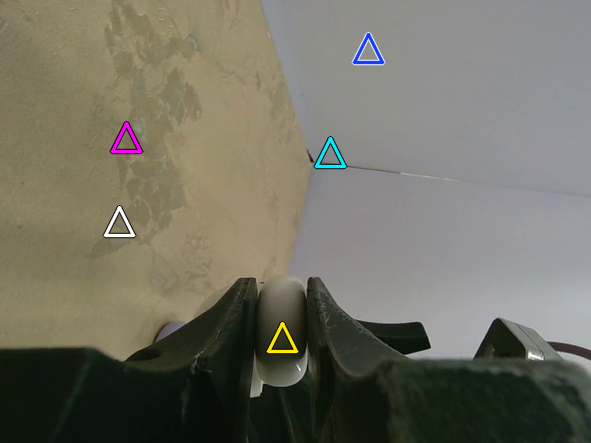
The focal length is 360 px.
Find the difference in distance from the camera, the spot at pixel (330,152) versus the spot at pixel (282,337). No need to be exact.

roughly 28 inches

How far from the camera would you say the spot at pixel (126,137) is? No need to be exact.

roughly 10 inches

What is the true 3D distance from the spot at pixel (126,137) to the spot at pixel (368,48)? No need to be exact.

roughly 15 inches

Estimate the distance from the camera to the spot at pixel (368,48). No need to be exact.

roughly 20 inches

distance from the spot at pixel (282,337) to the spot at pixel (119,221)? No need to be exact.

roughly 7 inches

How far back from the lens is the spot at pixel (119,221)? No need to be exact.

roughly 10 inches

